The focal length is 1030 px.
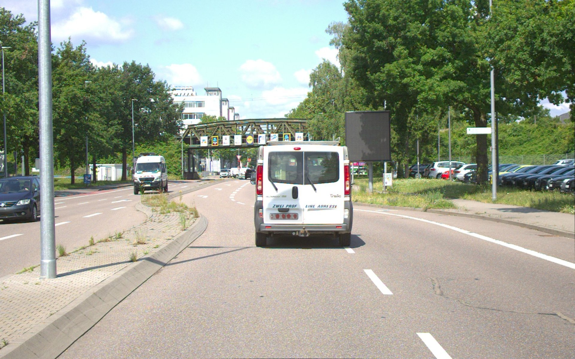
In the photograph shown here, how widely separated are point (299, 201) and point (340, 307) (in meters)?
7.38

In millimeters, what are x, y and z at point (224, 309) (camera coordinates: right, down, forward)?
(-669, 1444, 11166)

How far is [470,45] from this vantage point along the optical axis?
172 ft

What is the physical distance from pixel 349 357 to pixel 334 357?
0.12 metres

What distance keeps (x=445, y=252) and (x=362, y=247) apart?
167cm

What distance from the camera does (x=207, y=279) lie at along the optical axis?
14.1m

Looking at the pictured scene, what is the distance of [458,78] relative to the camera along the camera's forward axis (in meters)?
49.7

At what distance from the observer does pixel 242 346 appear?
8.82m

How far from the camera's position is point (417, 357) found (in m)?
8.38

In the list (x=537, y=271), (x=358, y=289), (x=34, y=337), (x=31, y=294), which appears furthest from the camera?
(x=537, y=271)

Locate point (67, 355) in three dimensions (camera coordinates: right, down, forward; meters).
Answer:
(-1.75, 1.43, 8.22)

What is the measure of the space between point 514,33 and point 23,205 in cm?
1673

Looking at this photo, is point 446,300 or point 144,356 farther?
point 446,300

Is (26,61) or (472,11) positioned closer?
(472,11)

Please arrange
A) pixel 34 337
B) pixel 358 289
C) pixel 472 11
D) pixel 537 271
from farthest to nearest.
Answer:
pixel 472 11, pixel 537 271, pixel 358 289, pixel 34 337

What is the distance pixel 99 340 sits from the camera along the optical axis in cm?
905

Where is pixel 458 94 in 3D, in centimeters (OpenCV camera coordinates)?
(788, -370, 4693)

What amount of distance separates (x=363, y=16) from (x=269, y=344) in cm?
4258

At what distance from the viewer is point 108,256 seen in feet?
52.3

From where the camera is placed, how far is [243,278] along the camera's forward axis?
46.6 ft

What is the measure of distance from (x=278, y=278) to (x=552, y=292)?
3727 millimetres

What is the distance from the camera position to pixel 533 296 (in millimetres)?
12513
